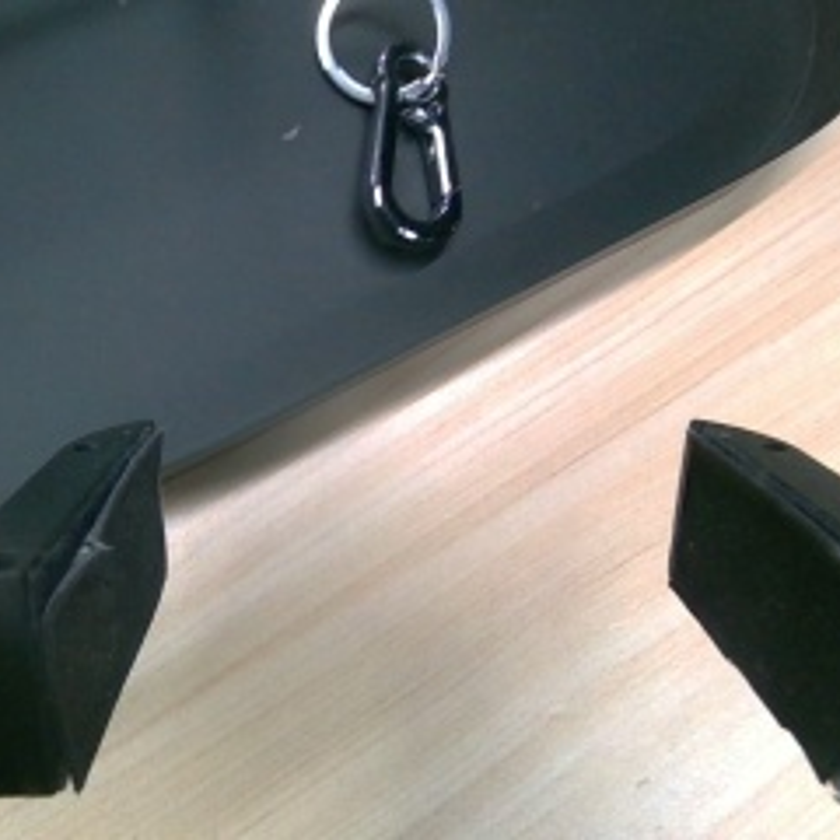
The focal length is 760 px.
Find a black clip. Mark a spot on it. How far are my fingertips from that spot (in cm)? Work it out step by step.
Where the fingertips would meet: pixel (411, 470), depth ≈ 11.4 cm
Black clip: pixel (411, 113), depth ≈ 17.7 cm
Ahead = object depth - fingertip depth = 17.7 - 11.4 = 6.3 cm
Right of the fingertips ≈ 0.5 cm
Down from the fingertips ≈ -7.9 cm
Distance = √(ahead² + right² + down²) = √(6.3² + 0.5² + (-7.9)²) = 10.1 cm
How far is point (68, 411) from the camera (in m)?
0.15
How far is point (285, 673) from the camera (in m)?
0.15
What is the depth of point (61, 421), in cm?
15.4
